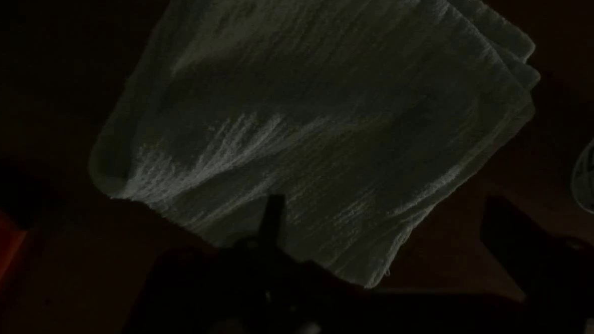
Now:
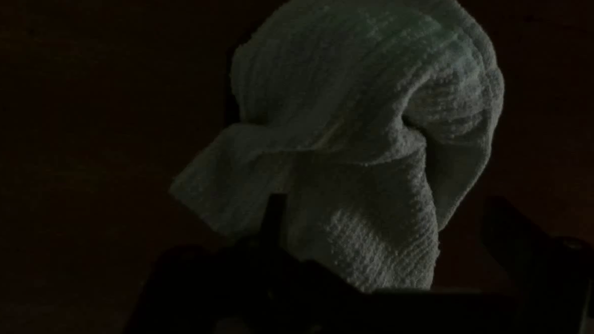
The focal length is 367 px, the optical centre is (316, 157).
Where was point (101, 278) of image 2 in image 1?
out of view
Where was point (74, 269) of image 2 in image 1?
out of view
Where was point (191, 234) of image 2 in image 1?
out of view
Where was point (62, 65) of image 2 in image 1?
out of view
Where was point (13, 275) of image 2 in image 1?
out of view
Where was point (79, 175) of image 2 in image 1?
out of view
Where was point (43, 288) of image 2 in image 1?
out of view
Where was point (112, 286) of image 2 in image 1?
out of view
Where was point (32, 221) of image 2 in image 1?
out of view
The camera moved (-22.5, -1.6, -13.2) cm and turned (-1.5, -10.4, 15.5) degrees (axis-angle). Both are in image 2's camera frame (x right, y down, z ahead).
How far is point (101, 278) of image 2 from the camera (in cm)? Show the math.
In image 1: out of view, so can't triangulate
Estimated depth ≈ 40.7 cm
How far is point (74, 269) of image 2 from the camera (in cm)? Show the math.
In image 1: out of view, so can't triangulate
Estimated depth ≈ 40.0 cm
